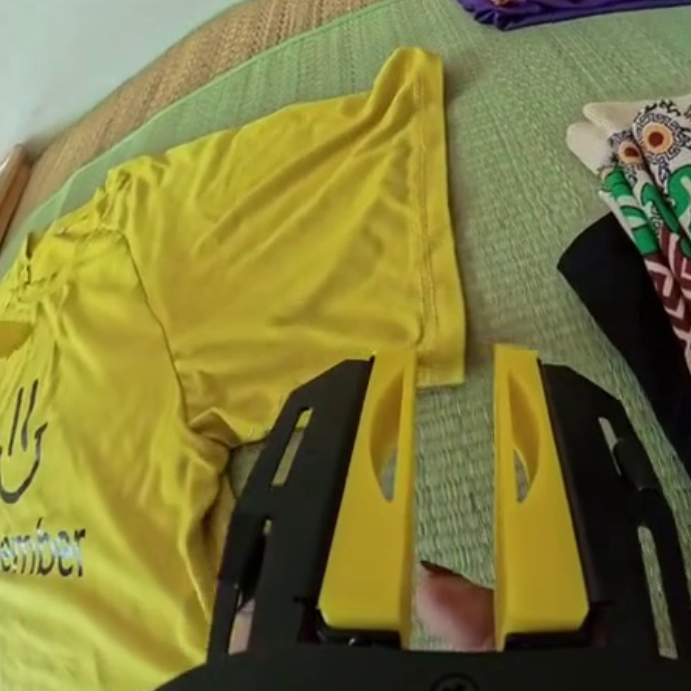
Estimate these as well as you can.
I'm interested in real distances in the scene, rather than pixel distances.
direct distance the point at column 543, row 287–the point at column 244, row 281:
183 mm
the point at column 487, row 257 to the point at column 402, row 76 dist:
182 mm
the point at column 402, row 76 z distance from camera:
292 mm
